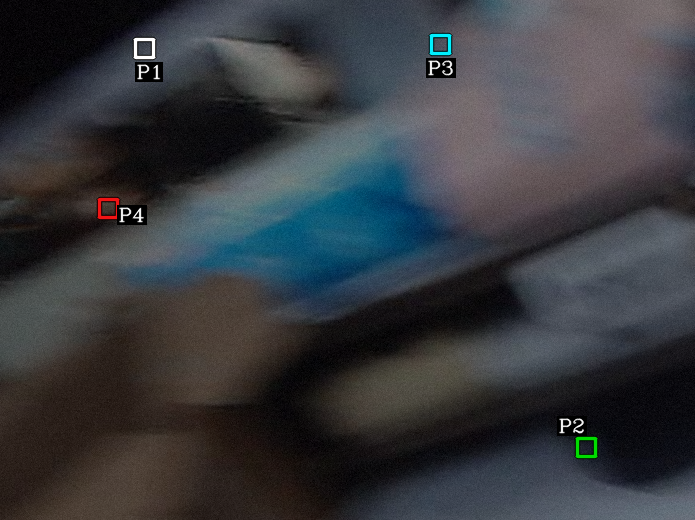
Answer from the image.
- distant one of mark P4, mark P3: mark P4
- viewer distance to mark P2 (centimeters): 49
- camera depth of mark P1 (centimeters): 58
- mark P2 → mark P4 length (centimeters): 49
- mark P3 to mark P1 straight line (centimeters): 16
